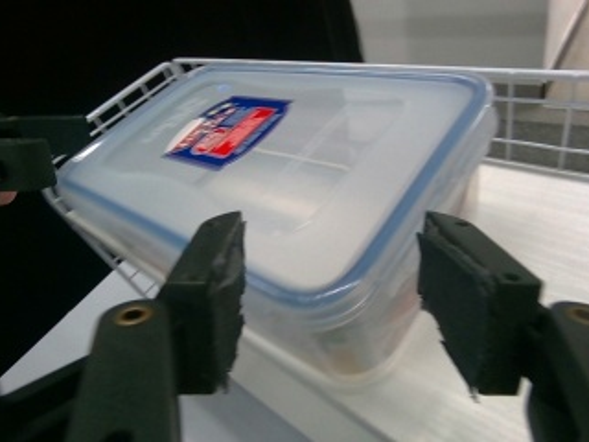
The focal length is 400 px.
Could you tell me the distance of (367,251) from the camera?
11.5 cm

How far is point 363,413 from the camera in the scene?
0.480 feet

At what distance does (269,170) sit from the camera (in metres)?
0.16

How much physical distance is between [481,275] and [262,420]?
0.34m

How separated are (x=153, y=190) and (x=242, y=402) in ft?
0.91

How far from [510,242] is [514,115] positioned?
160.4cm

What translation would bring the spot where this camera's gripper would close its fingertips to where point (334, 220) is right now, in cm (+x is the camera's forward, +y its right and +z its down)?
(1.7, 0.3, -0.7)

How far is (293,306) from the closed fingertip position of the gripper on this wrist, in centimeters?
2.1

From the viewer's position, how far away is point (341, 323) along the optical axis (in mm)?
114

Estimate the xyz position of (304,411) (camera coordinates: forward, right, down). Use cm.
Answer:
(34.1, 0.9, 16.3)

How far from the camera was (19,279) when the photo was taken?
38.06 inches

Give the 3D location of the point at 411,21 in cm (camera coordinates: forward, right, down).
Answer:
(161.8, 47.7, -81.6)

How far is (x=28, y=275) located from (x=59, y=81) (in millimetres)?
495

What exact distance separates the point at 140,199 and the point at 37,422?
124 millimetres

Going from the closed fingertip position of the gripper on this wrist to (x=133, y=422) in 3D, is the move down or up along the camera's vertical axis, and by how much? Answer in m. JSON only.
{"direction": "down", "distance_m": 0.018}

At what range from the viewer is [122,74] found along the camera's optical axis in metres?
1.12

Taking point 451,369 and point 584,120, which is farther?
point 584,120

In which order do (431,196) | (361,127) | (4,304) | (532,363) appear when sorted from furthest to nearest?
(4,304)
(361,127)
(431,196)
(532,363)

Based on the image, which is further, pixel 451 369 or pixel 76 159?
pixel 76 159

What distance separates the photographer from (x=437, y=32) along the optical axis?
1.59 meters

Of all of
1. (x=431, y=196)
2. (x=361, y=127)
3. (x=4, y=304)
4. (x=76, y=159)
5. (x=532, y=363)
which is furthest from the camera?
(x=4, y=304)

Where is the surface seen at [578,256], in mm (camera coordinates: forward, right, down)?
(164, 118, 15)

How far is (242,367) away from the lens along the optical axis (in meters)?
0.39

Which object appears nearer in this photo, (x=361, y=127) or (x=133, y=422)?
(x=133, y=422)

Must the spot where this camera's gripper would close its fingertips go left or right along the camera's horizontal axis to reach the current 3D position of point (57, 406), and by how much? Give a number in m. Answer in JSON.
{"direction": "left", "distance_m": 0.046}

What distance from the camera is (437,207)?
131 mm

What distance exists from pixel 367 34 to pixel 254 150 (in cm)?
184.0
